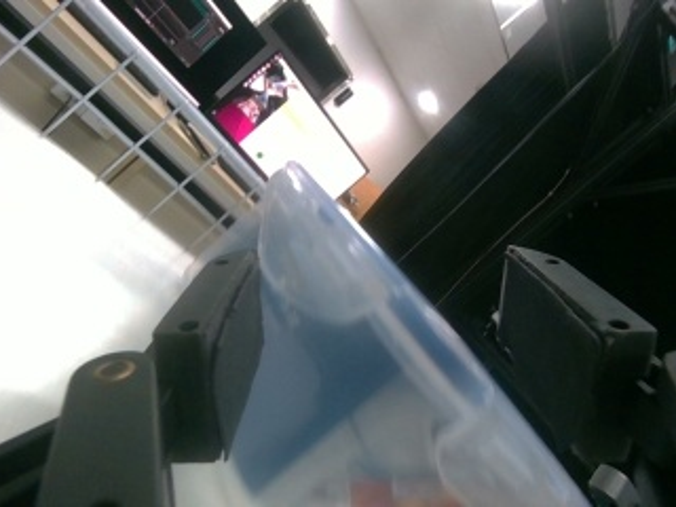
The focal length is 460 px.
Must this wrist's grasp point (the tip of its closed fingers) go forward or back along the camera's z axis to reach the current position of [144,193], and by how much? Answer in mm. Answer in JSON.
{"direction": "forward", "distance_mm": 1235}

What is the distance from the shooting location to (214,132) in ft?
0.661

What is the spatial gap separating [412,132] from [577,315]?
12.487 ft

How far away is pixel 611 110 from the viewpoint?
1.420m

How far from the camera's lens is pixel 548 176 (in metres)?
1.464

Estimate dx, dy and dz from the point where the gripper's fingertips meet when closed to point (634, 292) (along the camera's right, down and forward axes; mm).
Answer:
(904, 113, 1288)

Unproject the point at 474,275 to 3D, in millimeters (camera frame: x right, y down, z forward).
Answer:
(441, 72, 1487)

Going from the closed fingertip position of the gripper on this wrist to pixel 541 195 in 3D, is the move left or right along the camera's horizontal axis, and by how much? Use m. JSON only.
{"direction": "right", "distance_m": 0.654}

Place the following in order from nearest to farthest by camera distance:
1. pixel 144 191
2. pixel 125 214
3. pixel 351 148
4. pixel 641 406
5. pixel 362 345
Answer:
pixel 641 406, pixel 362 345, pixel 125 214, pixel 144 191, pixel 351 148

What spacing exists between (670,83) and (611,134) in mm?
229

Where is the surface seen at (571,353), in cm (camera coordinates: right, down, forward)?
(3.9, 1.7, 7.7)

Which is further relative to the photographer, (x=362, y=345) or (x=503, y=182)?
(x=503, y=182)

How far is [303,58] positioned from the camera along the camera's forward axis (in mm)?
3482

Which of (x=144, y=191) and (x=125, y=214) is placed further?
(x=144, y=191)

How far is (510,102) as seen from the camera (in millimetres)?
1949

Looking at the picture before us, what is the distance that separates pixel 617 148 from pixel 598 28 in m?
0.689

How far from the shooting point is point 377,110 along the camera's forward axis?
372.5cm

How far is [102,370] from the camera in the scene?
68mm

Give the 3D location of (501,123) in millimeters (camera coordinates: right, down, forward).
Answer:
(697, -554, 1949)

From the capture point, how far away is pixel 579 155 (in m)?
1.458

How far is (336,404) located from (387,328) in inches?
0.85

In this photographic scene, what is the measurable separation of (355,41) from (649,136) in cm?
273.0

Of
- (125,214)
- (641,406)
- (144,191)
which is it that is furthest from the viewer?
(144,191)

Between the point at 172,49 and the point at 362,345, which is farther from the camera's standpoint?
the point at 172,49

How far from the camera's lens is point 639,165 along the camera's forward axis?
1459 mm

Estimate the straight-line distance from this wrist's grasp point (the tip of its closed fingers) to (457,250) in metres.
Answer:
1.441

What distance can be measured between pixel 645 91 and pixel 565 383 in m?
1.714
